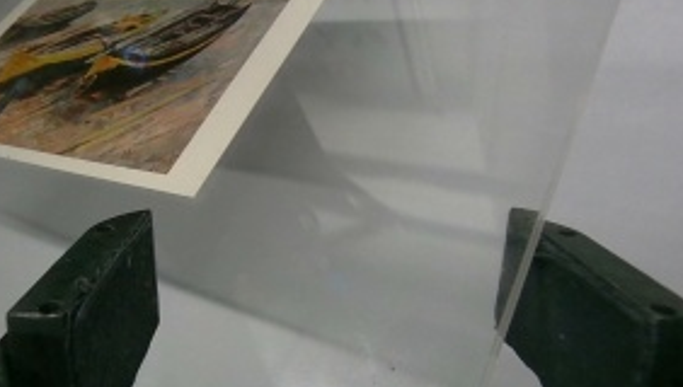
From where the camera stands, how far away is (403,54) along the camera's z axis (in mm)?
210

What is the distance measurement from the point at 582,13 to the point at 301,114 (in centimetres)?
10.4

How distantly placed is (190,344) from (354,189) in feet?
0.251

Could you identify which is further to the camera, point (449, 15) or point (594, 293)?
point (449, 15)

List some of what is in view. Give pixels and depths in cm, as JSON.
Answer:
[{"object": "panel", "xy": [403, 223], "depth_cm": 16.9}]

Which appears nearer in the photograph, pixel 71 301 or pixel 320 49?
pixel 71 301

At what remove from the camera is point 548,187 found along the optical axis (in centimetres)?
15.9

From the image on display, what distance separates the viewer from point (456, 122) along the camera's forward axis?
7.25 inches

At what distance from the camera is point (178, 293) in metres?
0.183

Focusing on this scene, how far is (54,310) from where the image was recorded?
0.063 m

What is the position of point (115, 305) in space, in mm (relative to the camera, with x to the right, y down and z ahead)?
(-34, 17, 76)

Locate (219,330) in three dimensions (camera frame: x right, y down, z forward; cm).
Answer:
(-4.1, 4.5, 16.9)

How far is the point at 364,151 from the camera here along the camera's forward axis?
190 millimetres

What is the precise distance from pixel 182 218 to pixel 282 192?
43mm

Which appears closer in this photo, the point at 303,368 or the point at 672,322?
the point at 672,322

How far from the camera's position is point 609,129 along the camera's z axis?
0.165 m

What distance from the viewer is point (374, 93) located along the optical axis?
0.667ft

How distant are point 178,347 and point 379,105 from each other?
113mm
